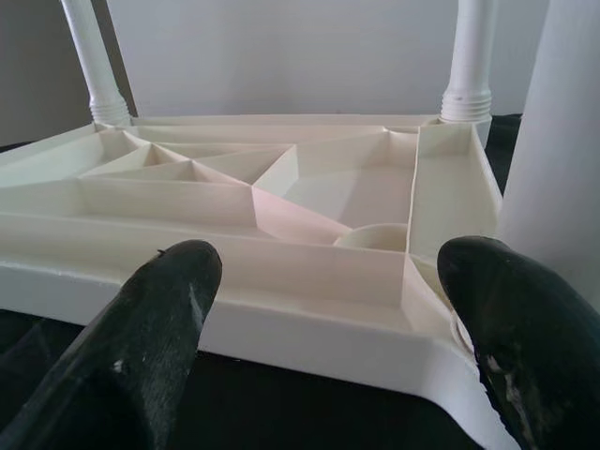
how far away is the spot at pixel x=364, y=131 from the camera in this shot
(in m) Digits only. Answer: 0.363
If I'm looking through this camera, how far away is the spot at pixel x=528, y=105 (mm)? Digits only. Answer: 98
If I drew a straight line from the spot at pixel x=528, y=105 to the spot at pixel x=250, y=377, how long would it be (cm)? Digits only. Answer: 14.4
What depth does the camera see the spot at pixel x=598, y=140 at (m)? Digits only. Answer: 0.089
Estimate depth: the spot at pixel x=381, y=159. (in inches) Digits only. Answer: 13.8
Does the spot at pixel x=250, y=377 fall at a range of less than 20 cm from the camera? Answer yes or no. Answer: Yes.
